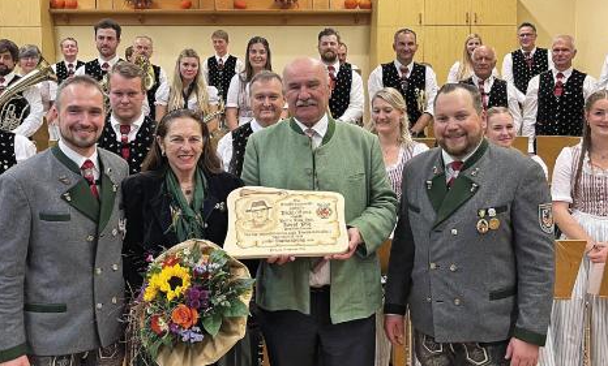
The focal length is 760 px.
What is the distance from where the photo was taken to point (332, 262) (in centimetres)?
283

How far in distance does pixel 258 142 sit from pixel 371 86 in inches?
180

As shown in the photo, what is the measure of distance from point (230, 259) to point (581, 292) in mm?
2417

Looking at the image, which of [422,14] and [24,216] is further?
[422,14]

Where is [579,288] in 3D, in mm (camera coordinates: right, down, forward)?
(1526, 585, 4213)

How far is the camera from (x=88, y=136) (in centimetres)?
272

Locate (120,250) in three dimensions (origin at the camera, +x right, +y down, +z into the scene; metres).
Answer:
(-0.68, 0.25, 2.81)

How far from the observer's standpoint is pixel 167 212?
282 centimetres

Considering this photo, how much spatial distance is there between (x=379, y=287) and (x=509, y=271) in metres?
0.50

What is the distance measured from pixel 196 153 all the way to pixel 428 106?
4730mm

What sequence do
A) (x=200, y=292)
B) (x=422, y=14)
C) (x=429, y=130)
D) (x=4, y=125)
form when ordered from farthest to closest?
(x=422, y=14)
(x=429, y=130)
(x=4, y=125)
(x=200, y=292)

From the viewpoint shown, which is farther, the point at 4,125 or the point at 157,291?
the point at 4,125

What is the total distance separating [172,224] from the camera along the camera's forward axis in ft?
9.20

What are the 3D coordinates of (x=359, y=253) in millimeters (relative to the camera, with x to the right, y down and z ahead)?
(206, 262, 2824)

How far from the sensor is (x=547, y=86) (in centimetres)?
750

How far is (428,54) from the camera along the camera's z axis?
1053cm

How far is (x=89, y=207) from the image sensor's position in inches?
107

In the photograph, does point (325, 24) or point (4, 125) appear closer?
point (4, 125)

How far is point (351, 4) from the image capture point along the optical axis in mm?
10812

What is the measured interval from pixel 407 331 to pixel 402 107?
1319mm

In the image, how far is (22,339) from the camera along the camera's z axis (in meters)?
2.60

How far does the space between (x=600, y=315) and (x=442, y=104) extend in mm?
2108

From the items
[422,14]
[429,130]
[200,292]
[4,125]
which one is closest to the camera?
[200,292]
